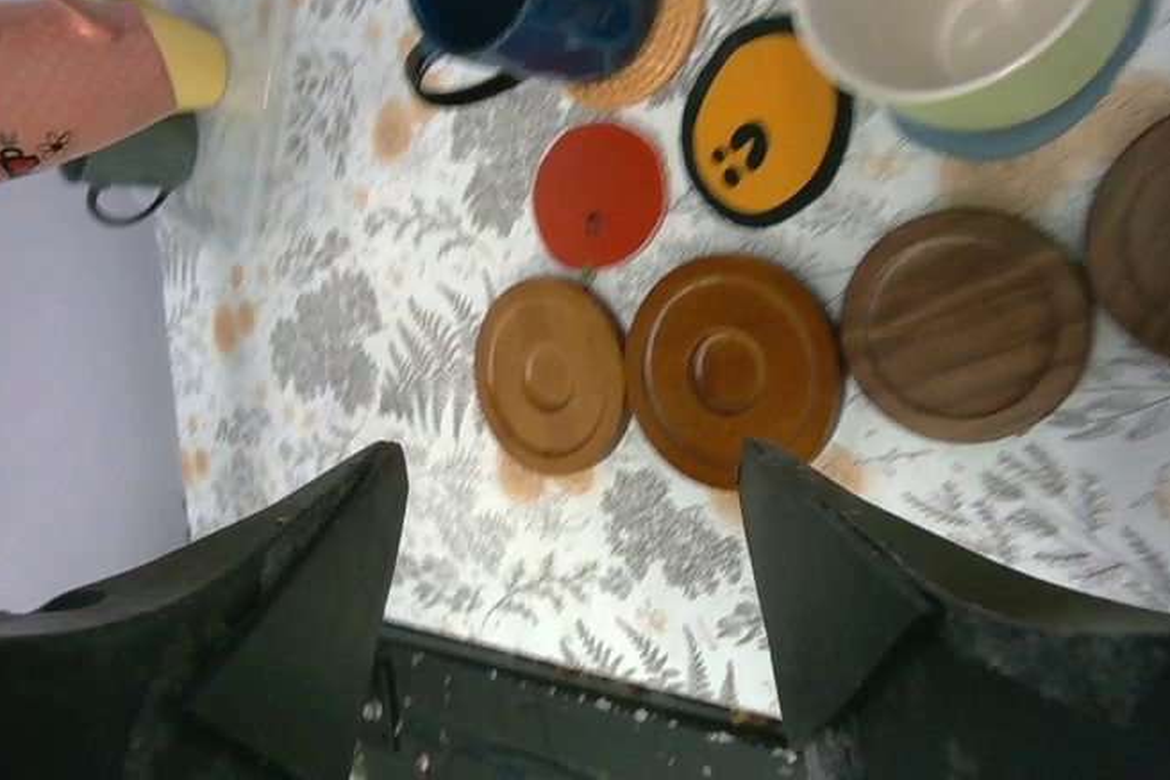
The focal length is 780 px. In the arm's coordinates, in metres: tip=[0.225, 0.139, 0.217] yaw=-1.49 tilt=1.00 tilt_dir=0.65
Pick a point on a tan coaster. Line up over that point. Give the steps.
Tan coaster: pixel (627, 88)
Going straight down, the gripper lands at: (914, 369)
Offset right in the picture ≈ -0.141 m
Offset up in the picture ≈ 0.133 m
Picture right, in the arm's axes = (cos(yaw), sin(yaw)) = (cos(-1.49), sin(-1.49)) = (0.081, -0.997)
Picture up, in the arm's axes = (-sin(yaw), cos(yaw)) = (0.997, 0.081)
Move = offset right × picture right + offset up × picture up = -0.141 × (0.081, -0.997) + 0.133 × (0.997, 0.081) = (0.121, 0.151) m
New position = tip + move = (0.225, 0.139) + (0.121, 0.151) = (0.346, 0.290) m
Length of the move = √(0.121² + 0.151²) = 0.193 m
Already lined up (within 0.02 m)? 0.193 ≥ 0.02, so no
